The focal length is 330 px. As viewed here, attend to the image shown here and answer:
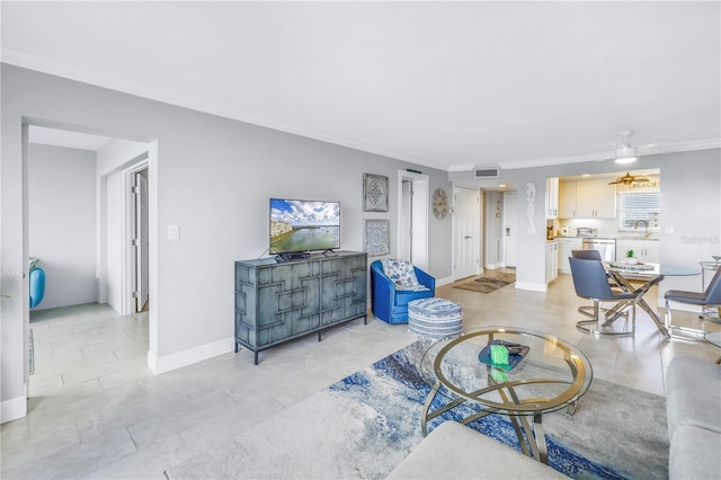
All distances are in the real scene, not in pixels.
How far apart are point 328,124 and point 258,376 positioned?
266 cm

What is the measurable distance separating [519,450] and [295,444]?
129 centimetres

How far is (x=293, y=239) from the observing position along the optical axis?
3.58m

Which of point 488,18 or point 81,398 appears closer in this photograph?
point 488,18

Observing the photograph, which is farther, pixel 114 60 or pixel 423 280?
pixel 423 280

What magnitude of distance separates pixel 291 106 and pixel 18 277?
2.41 metres

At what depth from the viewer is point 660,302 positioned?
498 centimetres

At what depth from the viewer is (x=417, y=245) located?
6133mm

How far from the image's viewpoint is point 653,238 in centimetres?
705

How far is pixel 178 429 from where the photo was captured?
6.84ft

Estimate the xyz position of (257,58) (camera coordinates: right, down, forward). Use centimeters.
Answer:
(-69, -122, 222)

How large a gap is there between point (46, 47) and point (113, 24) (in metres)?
0.65

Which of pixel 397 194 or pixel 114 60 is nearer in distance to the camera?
pixel 114 60

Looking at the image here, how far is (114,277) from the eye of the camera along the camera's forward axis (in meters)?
4.77

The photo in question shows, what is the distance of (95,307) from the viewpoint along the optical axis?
16.0 feet

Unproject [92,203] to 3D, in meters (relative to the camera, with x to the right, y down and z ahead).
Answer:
(-4.12, -0.56, 5.10)

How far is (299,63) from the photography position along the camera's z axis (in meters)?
2.30

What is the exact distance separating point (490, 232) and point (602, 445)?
23.3 feet

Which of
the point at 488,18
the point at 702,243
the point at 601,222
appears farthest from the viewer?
the point at 601,222

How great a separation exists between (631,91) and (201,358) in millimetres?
4456

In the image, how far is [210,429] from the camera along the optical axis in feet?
6.85

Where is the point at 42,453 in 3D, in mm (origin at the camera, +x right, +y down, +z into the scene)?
(-1795, 1204, 1869)

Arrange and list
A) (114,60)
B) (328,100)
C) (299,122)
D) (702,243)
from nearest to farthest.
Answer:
1. (114,60)
2. (328,100)
3. (299,122)
4. (702,243)
